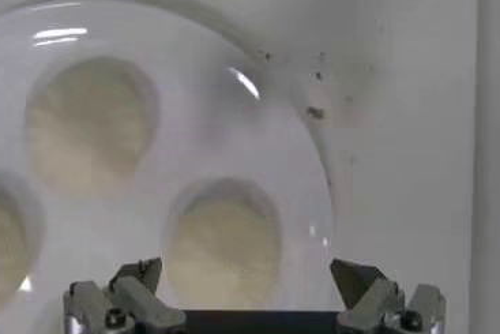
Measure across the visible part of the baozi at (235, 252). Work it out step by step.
Actual span ≈ 8.1 cm
Opposite edges: (170, 252), (279, 252)
Span in pixels = 279 - 170 = 109 px
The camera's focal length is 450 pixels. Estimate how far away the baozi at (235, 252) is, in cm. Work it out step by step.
Distance from the camera = focal length × actual span / span in pixels = 450 × 8.1 / 109 = 33.4 cm
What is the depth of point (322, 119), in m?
0.352
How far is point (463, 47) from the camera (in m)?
0.384
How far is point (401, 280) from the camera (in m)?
0.364
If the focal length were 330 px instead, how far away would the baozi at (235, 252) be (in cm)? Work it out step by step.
Distance from the camera = focal length × actual span / span in pixels = 330 × 8.1 / 109 = 24.5 cm
